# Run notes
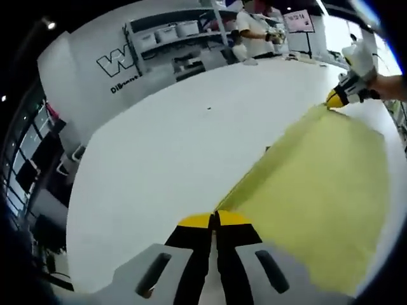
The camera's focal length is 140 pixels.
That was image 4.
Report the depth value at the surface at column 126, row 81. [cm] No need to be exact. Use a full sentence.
Measured from the camera, the surface at column 126, row 81 is 181cm away.
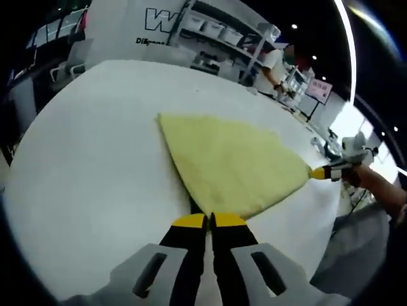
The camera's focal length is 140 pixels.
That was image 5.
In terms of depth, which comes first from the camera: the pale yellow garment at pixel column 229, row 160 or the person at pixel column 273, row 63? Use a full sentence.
Of the pale yellow garment at pixel column 229, row 160 and the person at pixel column 273, row 63, the one in front from the camera's view is the pale yellow garment.
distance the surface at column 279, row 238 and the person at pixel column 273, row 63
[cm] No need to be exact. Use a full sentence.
Between the surface at column 279, row 238 and the person at pixel column 273, row 63, the distance is 168cm.
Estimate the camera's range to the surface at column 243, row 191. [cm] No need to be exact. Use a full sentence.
Along the camera's viewing axis, the surface at column 243, row 191 is 17cm out.
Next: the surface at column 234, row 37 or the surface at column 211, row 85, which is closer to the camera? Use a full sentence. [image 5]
Comparing the surface at column 234, row 37 and the surface at column 211, row 85, the smaller distance from the camera belongs to the surface at column 211, row 85.
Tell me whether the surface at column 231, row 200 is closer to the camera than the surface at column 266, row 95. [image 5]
yes
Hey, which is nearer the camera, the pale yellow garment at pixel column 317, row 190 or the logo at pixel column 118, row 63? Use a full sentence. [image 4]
Comparing the pale yellow garment at pixel column 317, row 190 and the logo at pixel column 118, row 63, the smaller distance from the camera belongs to the pale yellow garment.
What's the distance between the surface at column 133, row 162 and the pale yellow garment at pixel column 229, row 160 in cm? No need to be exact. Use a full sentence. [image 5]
The segment joining the surface at column 133, row 162 and the pale yellow garment at pixel column 229, row 160 has a length of 14cm.
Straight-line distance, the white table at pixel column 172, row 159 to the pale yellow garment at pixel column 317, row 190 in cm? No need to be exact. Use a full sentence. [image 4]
The distance of the white table at pixel column 172, row 159 from the pale yellow garment at pixel column 317, row 190 is about 22cm.
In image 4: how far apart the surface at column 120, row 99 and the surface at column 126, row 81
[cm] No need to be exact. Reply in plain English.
Straight-line distance, the surface at column 120, row 99 to the surface at column 126, row 81: 35cm.
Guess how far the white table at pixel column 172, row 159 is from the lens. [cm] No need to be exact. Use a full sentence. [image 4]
The camera sees the white table at pixel column 172, row 159 at a depth of 23cm.
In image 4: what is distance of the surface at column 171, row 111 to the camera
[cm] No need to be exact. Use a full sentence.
The distance from the camera to the surface at column 171, row 111 is 41cm.
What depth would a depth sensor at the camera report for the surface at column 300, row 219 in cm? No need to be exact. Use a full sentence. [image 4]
The distance from the camera to the surface at column 300, row 219 is 9cm.
